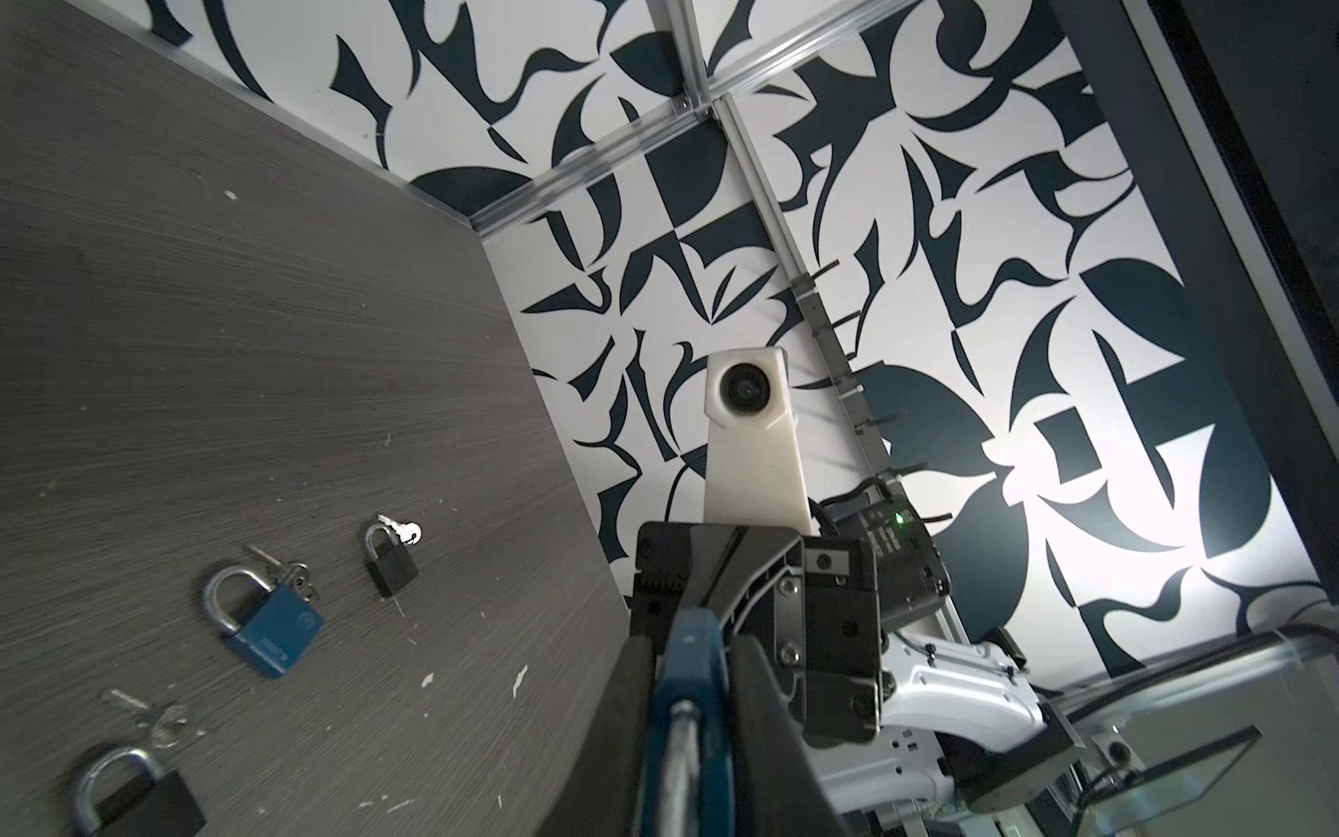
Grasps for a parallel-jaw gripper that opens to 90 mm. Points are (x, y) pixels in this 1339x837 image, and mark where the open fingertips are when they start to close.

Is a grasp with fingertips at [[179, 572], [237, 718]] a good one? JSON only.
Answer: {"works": false, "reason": "slips"}

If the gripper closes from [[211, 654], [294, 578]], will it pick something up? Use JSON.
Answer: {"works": true}

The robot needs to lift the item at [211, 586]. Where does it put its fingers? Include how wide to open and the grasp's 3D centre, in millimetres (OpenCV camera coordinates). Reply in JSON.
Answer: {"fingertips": [[208, 665], [296, 571]], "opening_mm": 63, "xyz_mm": [-251, 117, 274]}

